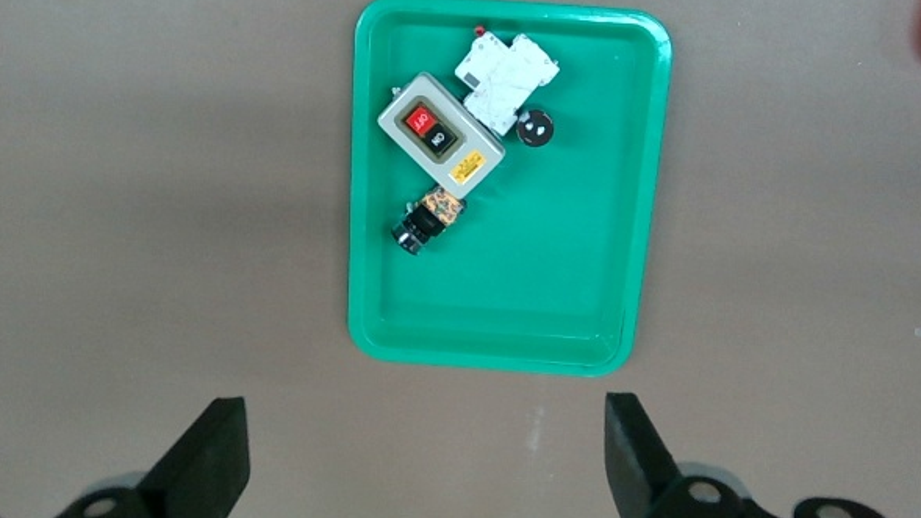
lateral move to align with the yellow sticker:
0.013 m right.
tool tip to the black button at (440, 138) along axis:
0.336 m.
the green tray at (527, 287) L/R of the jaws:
Right.
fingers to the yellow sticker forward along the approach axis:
0.341 m.
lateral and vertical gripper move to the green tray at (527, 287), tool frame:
0.066 m right, 0.078 m down.
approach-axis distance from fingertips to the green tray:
0.407 m.
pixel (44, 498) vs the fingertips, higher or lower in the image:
Lower.
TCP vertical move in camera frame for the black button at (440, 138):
Up.
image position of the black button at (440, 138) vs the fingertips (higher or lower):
Higher.
